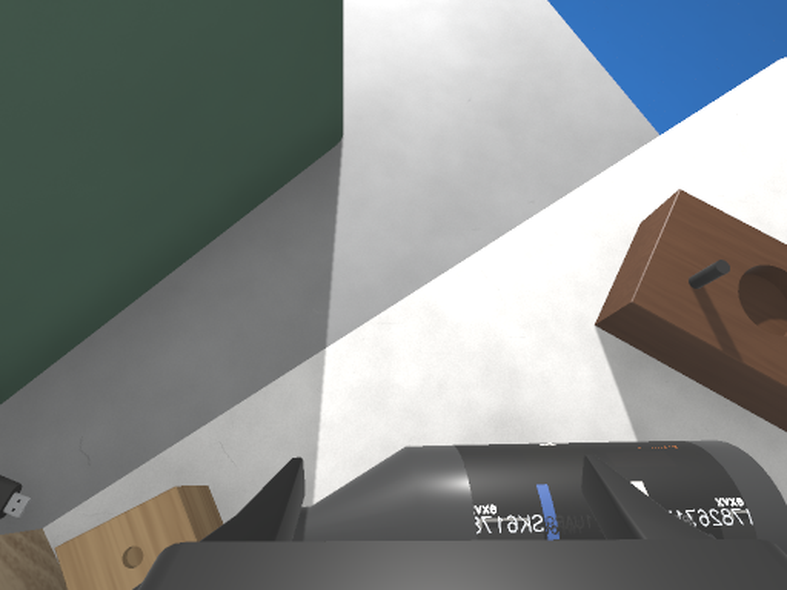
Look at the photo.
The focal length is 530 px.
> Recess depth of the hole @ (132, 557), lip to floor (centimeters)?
0.4 cm
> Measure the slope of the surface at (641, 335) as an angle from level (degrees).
90°
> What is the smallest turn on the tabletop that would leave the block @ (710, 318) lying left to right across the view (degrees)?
30°
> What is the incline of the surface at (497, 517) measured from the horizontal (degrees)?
17°
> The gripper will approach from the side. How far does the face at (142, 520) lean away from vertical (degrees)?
90°
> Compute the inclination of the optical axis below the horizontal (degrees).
70°
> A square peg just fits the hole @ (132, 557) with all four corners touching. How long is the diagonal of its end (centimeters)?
0.7 cm
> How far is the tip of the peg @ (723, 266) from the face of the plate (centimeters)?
1.9 cm
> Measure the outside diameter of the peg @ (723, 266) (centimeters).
0.6 cm
